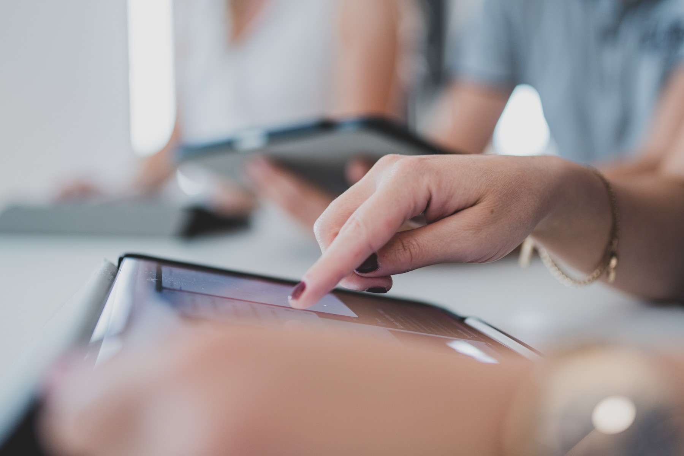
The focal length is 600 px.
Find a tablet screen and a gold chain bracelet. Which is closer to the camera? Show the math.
Tablet screen: at (275, 308), depth: about 25.6 cm
Gold chain bracelet: at (605, 262), depth: about 34.8 cm
Compare the depths: 25.6 < 34.8
Closer to the camera: tablet screen
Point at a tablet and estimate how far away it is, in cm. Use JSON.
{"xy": [311, 149], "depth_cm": 47.5}
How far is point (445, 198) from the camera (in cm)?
25.4
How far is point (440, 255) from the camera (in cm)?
25.0
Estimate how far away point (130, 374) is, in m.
0.17
